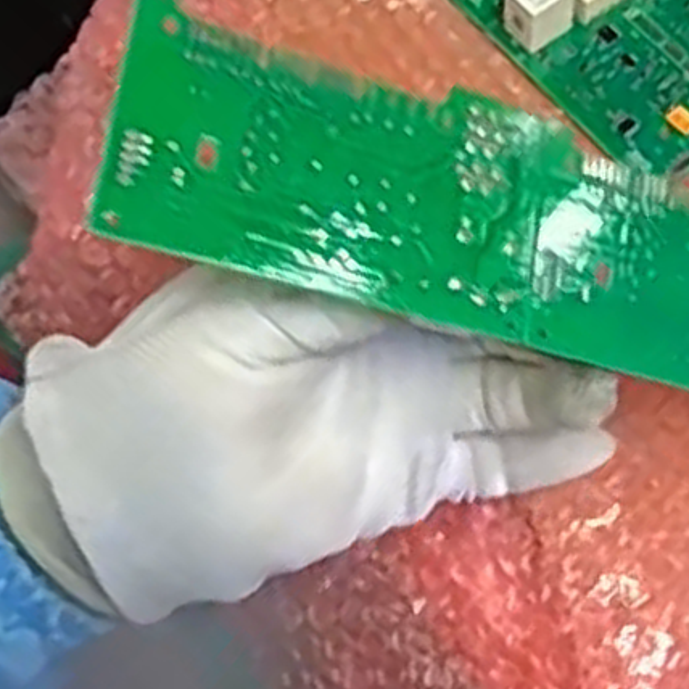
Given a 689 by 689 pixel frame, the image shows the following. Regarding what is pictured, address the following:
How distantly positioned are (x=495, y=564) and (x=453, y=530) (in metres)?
0.018

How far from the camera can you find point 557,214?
0.291 m

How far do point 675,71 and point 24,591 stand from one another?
29.8 centimetres

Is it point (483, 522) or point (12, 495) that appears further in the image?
point (483, 522)

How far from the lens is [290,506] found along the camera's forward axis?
314mm

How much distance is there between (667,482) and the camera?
36.8 centimetres

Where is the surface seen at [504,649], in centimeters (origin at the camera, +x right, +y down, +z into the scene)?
(4.9, 9.4, 36.9)

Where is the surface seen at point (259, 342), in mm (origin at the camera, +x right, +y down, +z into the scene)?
(-19, -1, 290)

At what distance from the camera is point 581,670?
0.351m

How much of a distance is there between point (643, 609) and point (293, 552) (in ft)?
0.358

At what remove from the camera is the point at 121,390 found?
0.974ft

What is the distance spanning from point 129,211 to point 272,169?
3.2cm

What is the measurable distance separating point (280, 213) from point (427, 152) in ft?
0.132

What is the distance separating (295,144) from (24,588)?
13.5cm

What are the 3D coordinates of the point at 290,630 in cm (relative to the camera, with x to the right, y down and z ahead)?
(-1.7, 9.3, 39.8)

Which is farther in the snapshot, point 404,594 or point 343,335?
point 404,594

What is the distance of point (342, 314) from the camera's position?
286 mm

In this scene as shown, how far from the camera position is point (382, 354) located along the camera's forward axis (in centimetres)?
31.8

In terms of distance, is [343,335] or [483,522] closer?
[343,335]

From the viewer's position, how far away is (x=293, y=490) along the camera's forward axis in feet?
1.028

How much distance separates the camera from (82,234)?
445mm
